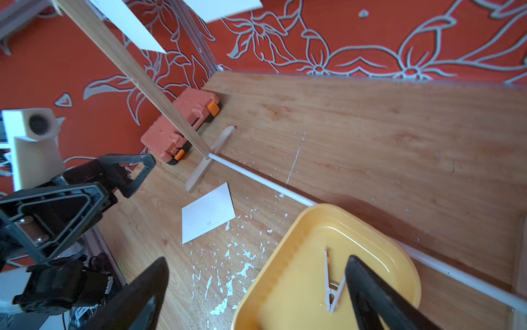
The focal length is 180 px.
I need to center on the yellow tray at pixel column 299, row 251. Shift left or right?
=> Hmm, right.
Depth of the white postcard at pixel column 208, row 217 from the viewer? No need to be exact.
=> The depth is 45 centimeters.
